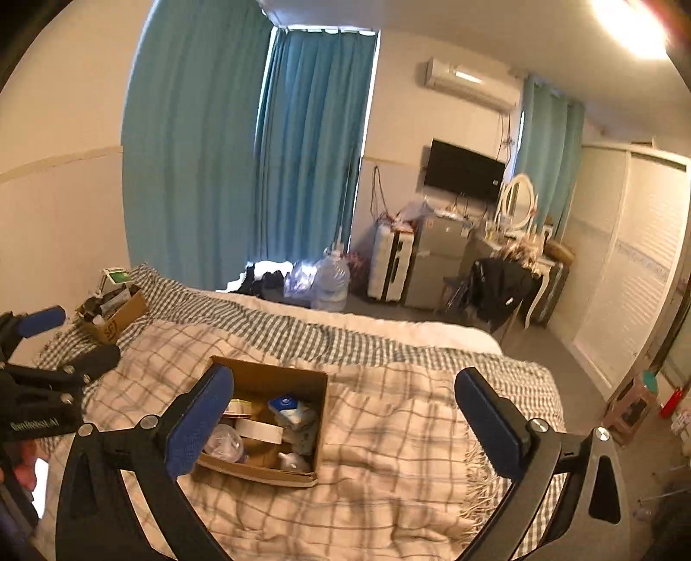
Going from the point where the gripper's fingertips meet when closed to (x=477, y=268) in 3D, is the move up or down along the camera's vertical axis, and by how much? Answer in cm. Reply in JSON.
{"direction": "up", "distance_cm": 15.2}

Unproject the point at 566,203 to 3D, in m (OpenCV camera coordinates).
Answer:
(2.295, -0.886, 1.946)

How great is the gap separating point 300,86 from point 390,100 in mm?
814

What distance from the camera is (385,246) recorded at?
1990mm

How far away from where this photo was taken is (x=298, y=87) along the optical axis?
1857 mm

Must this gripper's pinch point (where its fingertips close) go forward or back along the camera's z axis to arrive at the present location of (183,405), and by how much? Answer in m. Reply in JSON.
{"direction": "back", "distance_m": 0.058}

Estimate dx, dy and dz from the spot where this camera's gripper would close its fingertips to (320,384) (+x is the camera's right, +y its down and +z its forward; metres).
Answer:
(-0.045, 0.133, 0.324)

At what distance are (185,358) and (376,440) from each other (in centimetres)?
41.7

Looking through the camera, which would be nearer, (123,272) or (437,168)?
(123,272)

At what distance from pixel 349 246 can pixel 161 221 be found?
1692mm

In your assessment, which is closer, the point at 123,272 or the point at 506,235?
the point at 123,272

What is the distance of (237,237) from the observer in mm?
2090

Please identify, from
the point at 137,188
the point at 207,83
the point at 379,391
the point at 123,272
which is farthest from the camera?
the point at 207,83

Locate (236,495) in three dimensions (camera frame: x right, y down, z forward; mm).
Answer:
(-179, 337, 311)

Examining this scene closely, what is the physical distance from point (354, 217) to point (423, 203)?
25.05 inches

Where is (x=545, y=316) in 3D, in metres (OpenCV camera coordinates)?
(2.013, 0.280, 2.122)

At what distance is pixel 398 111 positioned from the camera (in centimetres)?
190.1

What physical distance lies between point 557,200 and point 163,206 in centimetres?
322.8

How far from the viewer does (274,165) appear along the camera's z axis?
2183 mm

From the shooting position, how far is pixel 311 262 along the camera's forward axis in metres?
2.378

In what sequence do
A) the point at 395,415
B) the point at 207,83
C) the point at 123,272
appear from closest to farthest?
the point at 395,415 → the point at 123,272 → the point at 207,83

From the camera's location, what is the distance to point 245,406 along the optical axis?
15.83 inches

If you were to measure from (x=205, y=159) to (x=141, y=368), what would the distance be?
1.392 meters

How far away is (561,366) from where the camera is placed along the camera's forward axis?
163.0 centimetres

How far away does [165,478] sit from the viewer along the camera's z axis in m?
0.043

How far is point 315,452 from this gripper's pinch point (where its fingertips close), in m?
0.324

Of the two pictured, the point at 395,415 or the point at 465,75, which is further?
the point at 465,75
